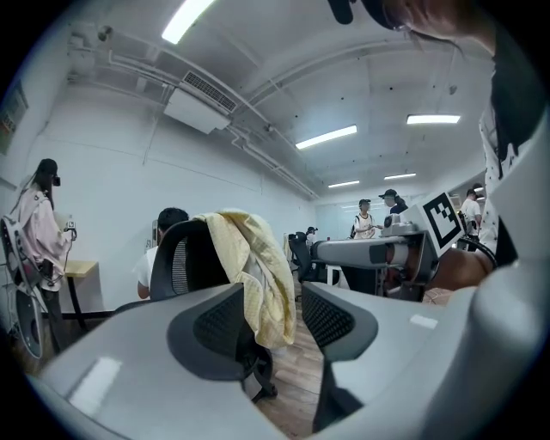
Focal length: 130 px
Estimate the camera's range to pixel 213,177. Roughly 7.6 ft.
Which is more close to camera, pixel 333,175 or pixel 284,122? Pixel 284,122.
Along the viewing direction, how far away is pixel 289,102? Roughly 7.1 ft.
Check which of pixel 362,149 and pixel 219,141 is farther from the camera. Pixel 362,149.
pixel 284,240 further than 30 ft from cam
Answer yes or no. No.
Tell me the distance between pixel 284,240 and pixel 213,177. Roughly 9.4 ft.
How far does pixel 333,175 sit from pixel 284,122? Roughly 12.6 ft.
